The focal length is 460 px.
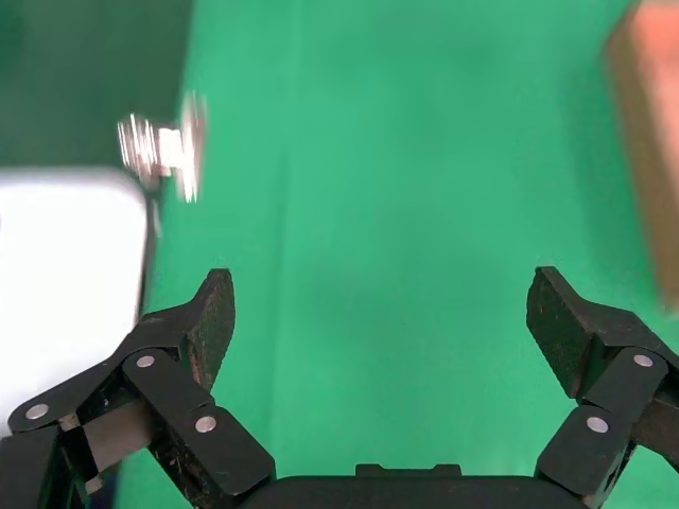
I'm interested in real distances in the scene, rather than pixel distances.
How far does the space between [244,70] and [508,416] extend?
340 mm

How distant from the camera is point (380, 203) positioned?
0.355m

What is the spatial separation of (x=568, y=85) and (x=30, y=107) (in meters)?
0.448

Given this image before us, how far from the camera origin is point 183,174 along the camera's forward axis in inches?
14.39

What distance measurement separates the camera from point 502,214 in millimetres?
350

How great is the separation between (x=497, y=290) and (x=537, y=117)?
15.2 cm

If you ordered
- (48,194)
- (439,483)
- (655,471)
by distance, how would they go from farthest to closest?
(48,194) → (655,471) → (439,483)

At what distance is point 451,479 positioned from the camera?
0.066 m

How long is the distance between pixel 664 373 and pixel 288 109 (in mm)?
341

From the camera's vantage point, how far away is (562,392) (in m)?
0.312

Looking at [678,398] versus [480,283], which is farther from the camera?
[480,283]

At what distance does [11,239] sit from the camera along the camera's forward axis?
0.351m

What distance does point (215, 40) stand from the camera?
0.403m

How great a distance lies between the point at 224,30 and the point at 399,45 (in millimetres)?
153

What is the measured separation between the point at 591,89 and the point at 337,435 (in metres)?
0.344

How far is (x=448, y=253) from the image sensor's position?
0.342 meters

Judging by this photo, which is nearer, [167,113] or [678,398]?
[678,398]

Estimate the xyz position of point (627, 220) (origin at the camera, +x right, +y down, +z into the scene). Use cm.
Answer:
(22.2, -2.7, 34.7)

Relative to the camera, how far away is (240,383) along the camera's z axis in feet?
1.042

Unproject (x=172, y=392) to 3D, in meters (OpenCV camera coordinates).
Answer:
(-0.032, 0.026, 0.088)

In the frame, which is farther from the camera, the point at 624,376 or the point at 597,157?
the point at 597,157

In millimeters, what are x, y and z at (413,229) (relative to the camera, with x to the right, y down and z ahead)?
(56, -19, 348)

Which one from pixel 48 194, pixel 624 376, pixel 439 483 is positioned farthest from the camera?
pixel 48 194
